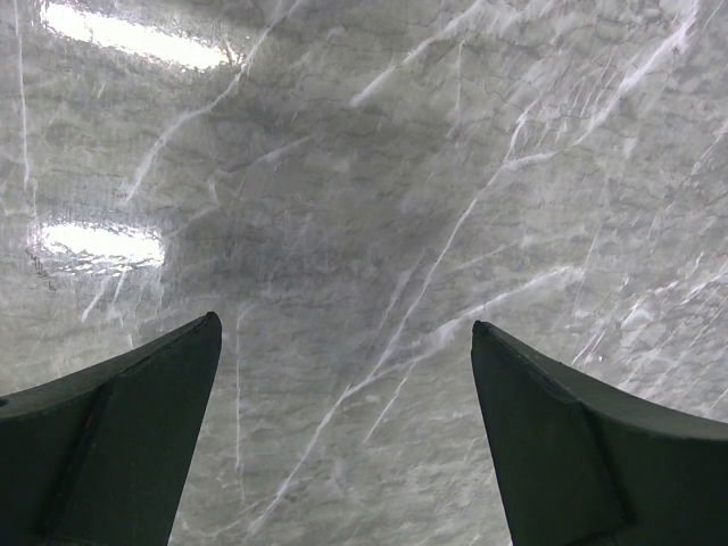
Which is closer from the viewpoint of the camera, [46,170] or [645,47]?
[46,170]

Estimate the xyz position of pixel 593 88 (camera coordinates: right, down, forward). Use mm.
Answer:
(116, -94, 221)

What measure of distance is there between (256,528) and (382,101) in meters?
0.248

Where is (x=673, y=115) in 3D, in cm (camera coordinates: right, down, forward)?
(17.0, -8.7, 24.0)

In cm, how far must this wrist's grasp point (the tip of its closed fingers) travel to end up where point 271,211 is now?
7.7

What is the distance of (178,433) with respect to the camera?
0.117 m

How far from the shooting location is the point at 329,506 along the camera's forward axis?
274mm

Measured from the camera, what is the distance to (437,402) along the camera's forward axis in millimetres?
266

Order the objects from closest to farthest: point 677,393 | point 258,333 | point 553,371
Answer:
point 553,371, point 258,333, point 677,393

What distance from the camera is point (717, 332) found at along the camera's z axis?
1.041ft

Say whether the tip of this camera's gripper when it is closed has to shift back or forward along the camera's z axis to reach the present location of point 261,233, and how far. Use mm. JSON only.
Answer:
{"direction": "forward", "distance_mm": 52}

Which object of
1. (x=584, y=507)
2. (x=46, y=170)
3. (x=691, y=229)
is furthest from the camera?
(x=691, y=229)

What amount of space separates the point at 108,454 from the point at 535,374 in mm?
88

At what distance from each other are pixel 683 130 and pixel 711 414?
0.793ft

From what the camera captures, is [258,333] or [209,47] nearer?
[209,47]

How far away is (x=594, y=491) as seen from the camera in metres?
0.071

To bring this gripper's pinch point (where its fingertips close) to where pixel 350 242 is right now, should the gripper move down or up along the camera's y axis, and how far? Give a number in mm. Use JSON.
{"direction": "up", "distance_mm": 34}

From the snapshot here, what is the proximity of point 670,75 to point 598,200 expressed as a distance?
7.1 cm

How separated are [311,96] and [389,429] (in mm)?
188

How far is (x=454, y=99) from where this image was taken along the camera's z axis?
0.668 ft

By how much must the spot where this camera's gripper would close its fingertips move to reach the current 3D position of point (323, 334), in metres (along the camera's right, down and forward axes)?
(-0.014, 0.013, 0.080)

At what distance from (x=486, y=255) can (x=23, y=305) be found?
217 mm

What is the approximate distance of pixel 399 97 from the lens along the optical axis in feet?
0.645

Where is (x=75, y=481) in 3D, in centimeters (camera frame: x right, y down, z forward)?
(-4.9, 3.5, 7.6)

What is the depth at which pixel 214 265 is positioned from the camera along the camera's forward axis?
0.659 feet

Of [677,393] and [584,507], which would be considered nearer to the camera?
[584,507]

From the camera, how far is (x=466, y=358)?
0.261m
